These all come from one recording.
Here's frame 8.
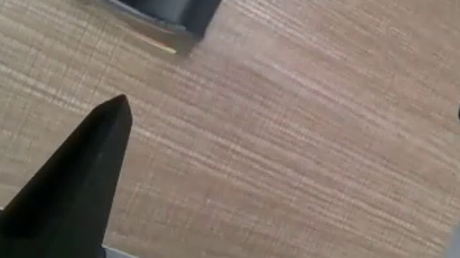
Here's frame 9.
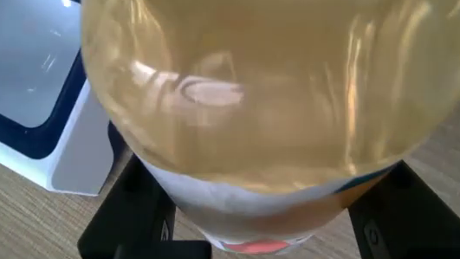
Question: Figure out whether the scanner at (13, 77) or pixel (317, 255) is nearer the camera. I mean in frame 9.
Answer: The scanner at (13, 77).

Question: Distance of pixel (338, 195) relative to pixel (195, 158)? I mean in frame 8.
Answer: 3.6 inches.

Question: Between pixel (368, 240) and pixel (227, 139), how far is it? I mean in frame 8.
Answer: 4.4 inches.

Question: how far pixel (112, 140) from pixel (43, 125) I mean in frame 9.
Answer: 1.5 inches.

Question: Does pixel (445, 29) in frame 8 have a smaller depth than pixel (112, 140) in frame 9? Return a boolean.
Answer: False

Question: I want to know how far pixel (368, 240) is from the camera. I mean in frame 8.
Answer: 10.4 inches.

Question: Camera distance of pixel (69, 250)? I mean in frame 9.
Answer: 7.1 inches.

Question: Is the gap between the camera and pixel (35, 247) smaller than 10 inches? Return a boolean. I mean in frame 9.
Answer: True

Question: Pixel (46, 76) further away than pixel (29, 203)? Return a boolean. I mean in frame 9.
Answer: False

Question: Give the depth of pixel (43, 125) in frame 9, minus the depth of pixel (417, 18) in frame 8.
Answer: -4.7 inches.

